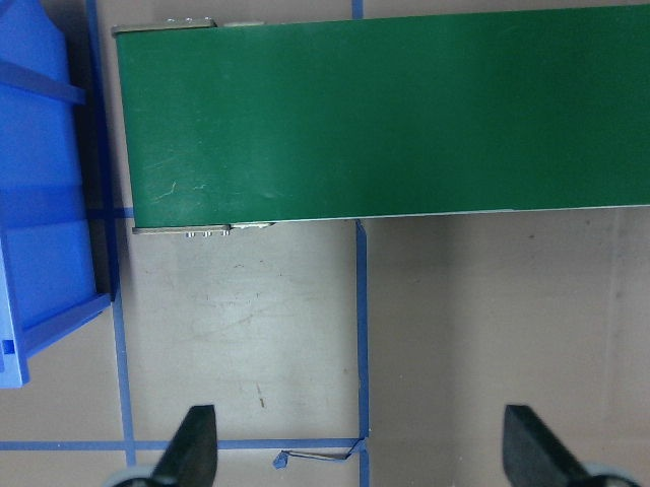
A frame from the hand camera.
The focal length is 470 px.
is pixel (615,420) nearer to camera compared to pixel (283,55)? no
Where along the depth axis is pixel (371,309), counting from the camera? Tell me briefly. Maybe 45.5 centimetres.
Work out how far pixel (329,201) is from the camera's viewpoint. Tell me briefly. Depth: 37.3 centimetres.
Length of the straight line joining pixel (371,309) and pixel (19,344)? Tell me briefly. 28.6 centimetres
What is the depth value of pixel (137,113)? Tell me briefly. Close to 36.6 centimetres.
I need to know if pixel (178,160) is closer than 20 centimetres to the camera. no
